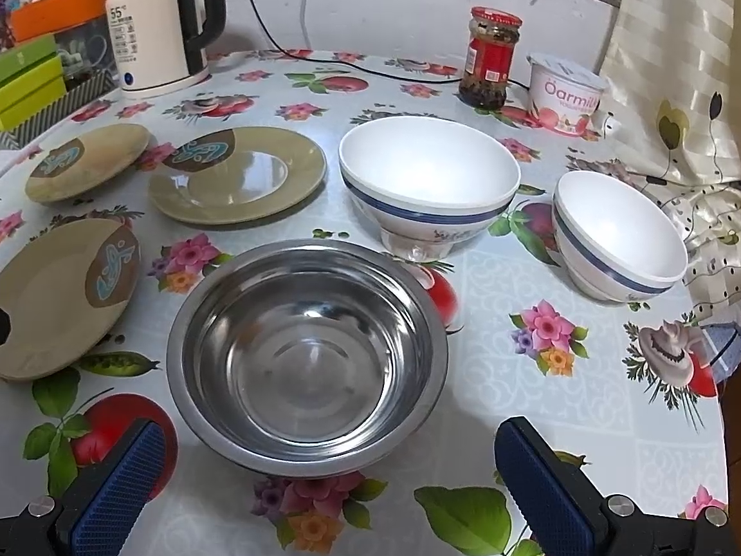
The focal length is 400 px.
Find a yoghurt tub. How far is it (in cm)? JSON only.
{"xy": [565, 91], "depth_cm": 37.3}
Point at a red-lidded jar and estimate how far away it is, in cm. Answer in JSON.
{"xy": [494, 30], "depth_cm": 35.6}
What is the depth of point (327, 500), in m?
0.169
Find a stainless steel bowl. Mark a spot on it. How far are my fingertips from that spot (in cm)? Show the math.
Where the fingertips would meet: pixel (330, 415), depth ≈ 12.9 cm
Stainless steel bowl: pixel (308, 356), depth ≈ 21.6 cm
Ahead = object depth - fingertip depth = 21.6 - 12.9 = 8.7 cm
Right of the fingertips ≈ -1.2 cm
Down from the fingertips ≈ -0.9 cm
Total distance = sqrt(ahead^2 + right^2 + down^2) = sqrt(8.7^2 + (-1.2)^2 + (-0.9)^2) = 8.8 cm
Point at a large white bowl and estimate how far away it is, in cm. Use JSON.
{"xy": [433, 181], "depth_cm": 26.1}
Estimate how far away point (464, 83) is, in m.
0.440
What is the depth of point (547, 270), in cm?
26.0
